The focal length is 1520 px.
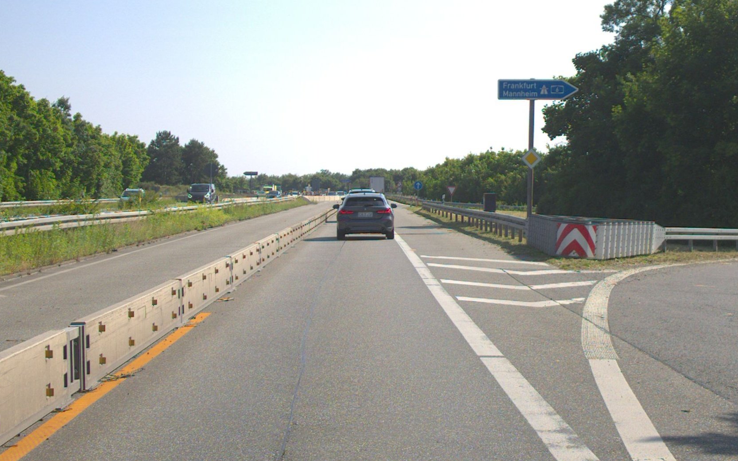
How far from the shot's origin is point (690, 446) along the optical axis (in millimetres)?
9373

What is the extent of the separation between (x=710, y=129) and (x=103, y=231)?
102ft

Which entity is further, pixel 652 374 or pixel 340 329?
pixel 340 329

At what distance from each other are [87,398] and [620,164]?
186 feet

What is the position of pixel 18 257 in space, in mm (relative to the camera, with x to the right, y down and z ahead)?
(-6478, 499, 28119)

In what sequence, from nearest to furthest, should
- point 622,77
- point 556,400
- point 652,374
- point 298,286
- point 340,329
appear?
point 556,400 < point 652,374 < point 340,329 < point 298,286 < point 622,77

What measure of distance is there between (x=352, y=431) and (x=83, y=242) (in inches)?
1000

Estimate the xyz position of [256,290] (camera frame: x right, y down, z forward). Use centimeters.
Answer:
(-175, 93, 2357)

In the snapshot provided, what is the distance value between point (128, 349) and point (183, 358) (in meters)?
1.23

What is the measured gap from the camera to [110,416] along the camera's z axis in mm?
10433

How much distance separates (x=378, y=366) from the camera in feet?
44.0

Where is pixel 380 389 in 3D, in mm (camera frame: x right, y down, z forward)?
(92, 1239, 11894)

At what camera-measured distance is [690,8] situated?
69.6 metres

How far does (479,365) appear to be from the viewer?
1357 centimetres

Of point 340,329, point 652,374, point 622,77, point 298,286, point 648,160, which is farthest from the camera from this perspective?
point 622,77

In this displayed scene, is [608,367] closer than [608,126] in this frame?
Yes

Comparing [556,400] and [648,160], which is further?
[648,160]

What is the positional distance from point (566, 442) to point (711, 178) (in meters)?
49.8

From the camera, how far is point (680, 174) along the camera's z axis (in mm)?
61038

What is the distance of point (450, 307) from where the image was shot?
65.6 ft

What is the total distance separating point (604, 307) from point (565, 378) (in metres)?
7.66

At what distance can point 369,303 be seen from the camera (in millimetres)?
20741

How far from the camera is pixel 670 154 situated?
62214 mm
